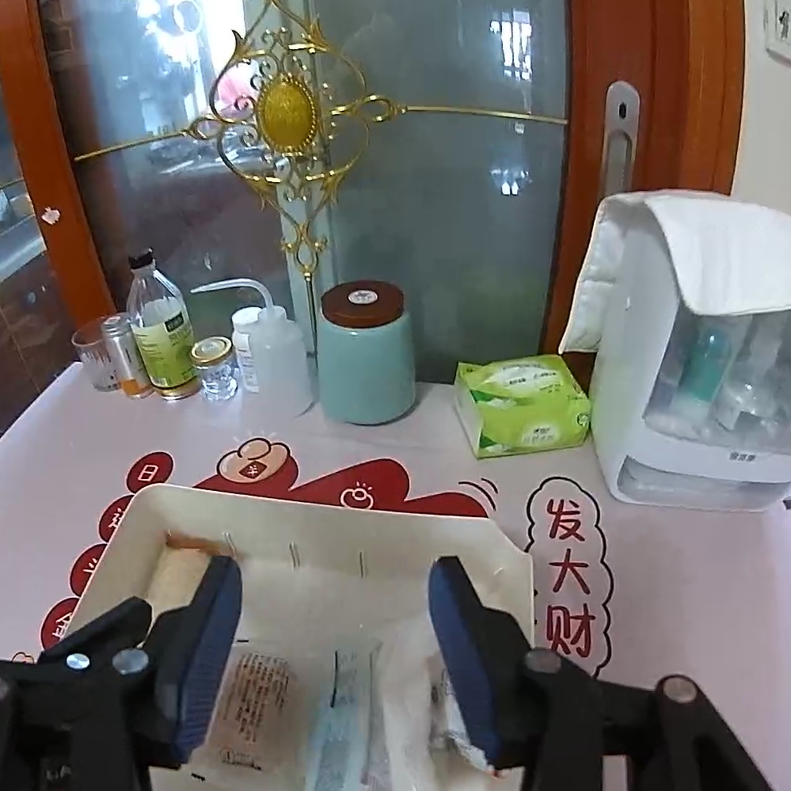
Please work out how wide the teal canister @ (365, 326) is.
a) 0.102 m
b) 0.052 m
a

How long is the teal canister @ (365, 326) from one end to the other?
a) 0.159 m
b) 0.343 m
a

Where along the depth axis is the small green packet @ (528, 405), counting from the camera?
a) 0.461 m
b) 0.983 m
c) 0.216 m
a

